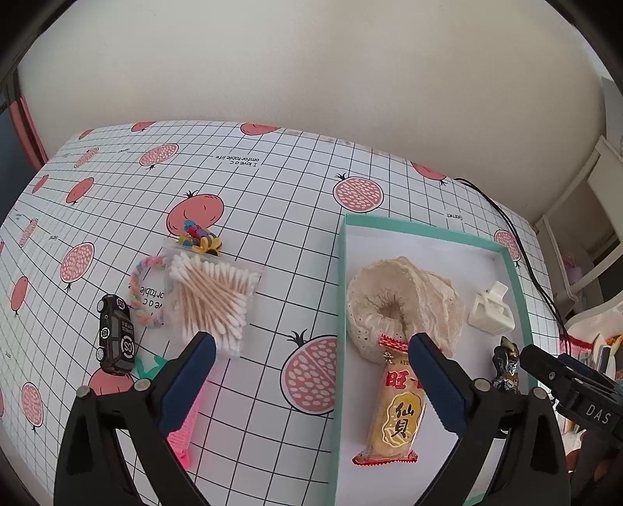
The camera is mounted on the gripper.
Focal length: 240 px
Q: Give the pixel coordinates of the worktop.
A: [272, 194]
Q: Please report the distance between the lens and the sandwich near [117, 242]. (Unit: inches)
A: Not in frame.
